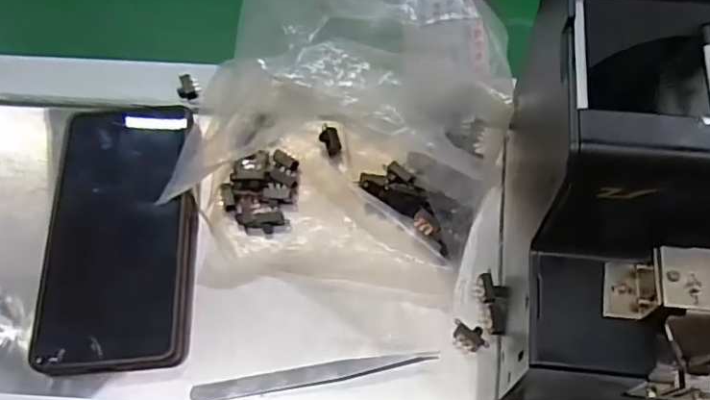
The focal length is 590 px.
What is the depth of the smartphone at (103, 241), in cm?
34.9
